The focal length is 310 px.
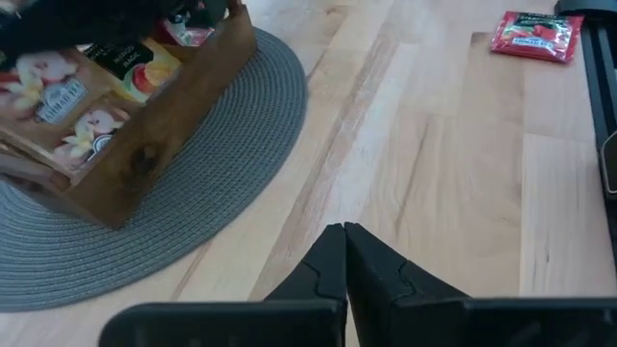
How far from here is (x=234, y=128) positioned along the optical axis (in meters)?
0.28

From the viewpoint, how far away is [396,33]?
13.11 inches

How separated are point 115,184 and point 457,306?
24.4cm

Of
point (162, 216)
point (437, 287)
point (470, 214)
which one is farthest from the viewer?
point (162, 216)

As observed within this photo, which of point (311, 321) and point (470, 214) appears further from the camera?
point (470, 214)

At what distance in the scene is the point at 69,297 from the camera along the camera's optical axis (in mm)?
211

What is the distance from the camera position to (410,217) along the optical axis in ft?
0.67

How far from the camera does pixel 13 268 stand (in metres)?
0.23

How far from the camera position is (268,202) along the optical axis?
0.23 metres

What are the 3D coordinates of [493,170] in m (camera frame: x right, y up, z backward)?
(0.125, 0.005, -0.213)

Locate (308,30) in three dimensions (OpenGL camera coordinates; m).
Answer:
(-0.003, 0.172, -0.365)

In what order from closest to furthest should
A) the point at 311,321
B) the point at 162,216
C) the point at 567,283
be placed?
1. the point at 311,321
2. the point at 567,283
3. the point at 162,216

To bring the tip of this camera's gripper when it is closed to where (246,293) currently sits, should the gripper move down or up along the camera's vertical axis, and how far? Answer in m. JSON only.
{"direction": "down", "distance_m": 0.053}

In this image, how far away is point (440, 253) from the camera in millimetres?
186

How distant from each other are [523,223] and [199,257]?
209 millimetres

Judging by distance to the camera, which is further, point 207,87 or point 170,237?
point 207,87

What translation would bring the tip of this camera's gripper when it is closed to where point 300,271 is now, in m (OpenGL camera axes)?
(-0.013, -0.002, 0.040)

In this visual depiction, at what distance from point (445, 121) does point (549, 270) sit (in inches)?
4.89

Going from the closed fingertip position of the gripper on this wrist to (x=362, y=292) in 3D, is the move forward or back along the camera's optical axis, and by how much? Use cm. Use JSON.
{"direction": "back", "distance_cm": 3.2}

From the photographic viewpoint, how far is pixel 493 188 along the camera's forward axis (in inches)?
8.08

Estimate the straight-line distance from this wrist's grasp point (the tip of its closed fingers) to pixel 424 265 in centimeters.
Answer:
9.9

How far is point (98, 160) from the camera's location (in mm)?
210

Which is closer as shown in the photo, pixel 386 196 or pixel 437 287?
pixel 437 287

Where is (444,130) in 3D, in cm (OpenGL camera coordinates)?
(10.4, 3.6, -24.1)

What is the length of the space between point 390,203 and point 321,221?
4.8cm

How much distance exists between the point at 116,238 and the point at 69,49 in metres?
0.14

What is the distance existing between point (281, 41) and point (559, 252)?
0.32 metres
